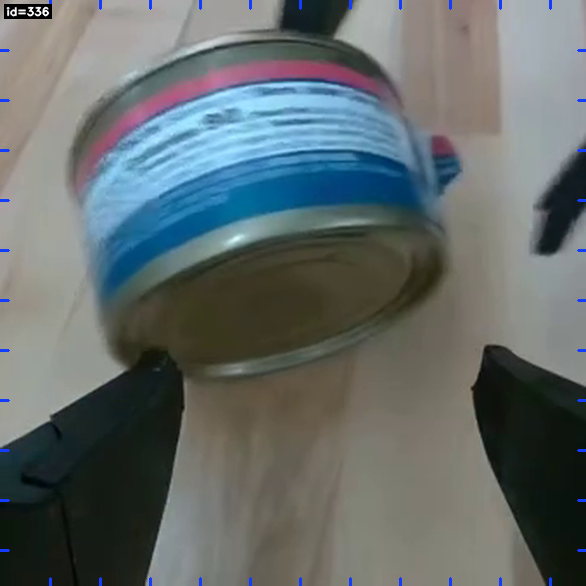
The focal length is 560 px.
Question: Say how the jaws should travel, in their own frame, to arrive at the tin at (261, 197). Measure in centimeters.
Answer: To touch the tin at (261, 197), the robot must shift its gripper 1.2 cm to the left, 3.6 cm up and 0.2 cm back.

